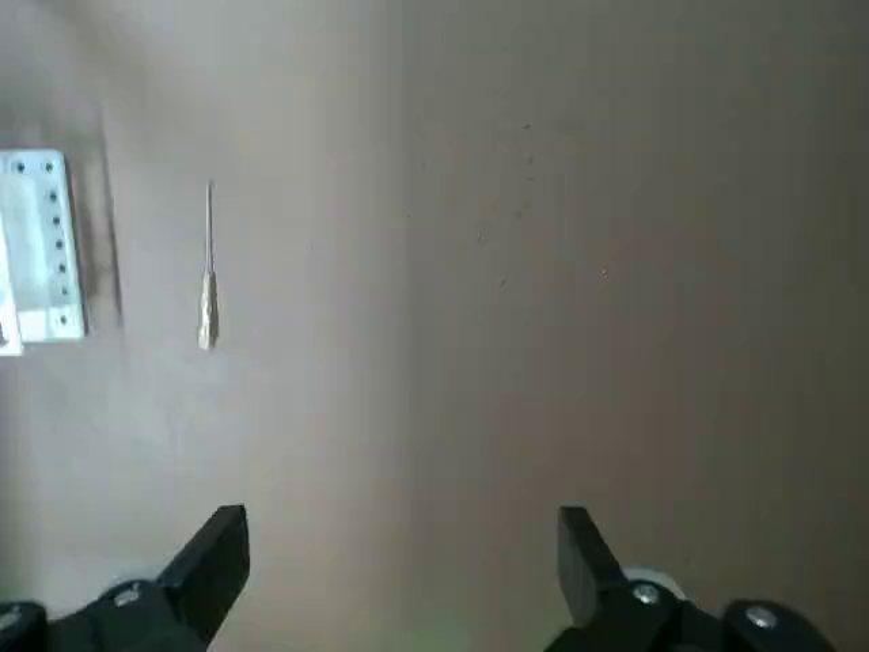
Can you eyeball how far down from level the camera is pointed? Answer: roughly 81 degrees
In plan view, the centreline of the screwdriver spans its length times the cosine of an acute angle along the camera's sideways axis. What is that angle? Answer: roughly 86 degrees
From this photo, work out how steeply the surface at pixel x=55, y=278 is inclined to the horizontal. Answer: roughly 4 degrees
